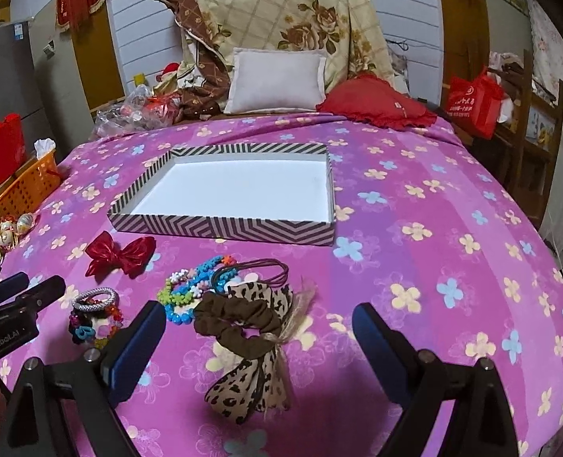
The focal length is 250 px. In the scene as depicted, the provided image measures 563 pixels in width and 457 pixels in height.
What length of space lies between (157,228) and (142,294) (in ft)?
0.329

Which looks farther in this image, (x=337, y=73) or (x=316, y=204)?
(x=337, y=73)

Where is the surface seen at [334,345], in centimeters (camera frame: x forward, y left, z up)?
(19.3, -4.8, -10.1)

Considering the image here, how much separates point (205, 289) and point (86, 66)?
5.436 ft

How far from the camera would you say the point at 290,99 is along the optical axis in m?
0.851

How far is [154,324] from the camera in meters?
0.090

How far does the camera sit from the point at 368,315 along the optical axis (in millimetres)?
99

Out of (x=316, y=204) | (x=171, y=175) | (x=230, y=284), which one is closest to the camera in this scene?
(x=230, y=284)

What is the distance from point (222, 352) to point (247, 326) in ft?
0.112

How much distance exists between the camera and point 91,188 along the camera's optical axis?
423 mm

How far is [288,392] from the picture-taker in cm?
15.4

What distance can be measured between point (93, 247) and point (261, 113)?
0.804 meters

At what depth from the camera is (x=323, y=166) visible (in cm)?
42.7

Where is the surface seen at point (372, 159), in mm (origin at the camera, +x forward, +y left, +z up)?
(461, -188, 141)

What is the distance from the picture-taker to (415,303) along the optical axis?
0.708ft

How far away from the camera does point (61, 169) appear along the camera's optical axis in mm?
563

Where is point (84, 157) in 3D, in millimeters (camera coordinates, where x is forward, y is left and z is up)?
(627, 686, 262)

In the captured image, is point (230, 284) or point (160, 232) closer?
point (230, 284)

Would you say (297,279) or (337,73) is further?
(337,73)

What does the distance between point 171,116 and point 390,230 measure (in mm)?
961

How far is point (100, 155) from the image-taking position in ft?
2.085

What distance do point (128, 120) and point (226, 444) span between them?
1173 millimetres

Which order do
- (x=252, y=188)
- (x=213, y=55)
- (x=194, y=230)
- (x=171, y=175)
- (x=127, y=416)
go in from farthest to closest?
(x=213, y=55), (x=171, y=175), (x=252, y=188), (x=194, y=230), (x=127, y=416)
